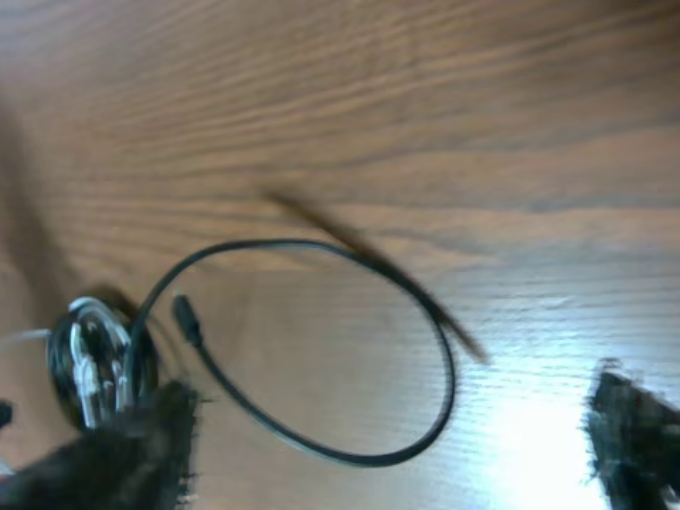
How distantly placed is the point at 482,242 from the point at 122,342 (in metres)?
0.285

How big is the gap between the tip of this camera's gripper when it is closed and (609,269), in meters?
0.122

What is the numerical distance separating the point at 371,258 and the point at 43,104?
31.7cm

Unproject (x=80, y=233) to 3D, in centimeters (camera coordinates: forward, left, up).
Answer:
(38.6, 20.7, 1.8)

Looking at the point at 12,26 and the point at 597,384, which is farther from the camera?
the point at 12,26

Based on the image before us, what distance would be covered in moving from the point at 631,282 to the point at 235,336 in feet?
0.736

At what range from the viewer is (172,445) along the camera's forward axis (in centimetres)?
9.0

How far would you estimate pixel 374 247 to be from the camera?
226 mm

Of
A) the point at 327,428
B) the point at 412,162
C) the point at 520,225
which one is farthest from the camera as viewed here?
the point at 327,428

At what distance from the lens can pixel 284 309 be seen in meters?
0.270

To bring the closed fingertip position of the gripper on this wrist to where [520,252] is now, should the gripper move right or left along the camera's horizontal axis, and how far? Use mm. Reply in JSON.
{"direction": "right", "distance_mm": 67}

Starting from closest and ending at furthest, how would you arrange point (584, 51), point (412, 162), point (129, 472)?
point (129, 472)
point (584, 51)
point (412, 162)

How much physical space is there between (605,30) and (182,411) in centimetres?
17.7

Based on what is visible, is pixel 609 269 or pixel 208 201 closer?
pixel 609 269

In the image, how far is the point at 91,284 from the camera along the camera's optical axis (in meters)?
0.390

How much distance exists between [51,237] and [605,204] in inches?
16.82

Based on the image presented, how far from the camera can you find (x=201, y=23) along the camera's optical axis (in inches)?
10.47

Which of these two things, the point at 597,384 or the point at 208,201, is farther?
the point at 208,201

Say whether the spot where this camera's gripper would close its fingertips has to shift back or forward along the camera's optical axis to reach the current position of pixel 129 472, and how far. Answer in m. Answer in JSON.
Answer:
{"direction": "back", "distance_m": 0.018}

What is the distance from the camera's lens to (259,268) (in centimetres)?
27.4

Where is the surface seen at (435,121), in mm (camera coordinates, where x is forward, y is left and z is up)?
(196, -42, 58)

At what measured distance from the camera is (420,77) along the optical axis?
0.644 ft

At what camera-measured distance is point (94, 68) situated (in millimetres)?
334

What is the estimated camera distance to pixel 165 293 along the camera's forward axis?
333 mm

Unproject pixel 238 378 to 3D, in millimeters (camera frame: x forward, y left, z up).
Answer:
(304, 65, -80)

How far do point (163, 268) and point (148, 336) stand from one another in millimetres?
60

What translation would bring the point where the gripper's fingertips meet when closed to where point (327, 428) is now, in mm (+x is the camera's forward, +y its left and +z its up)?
(171, 15, -65)
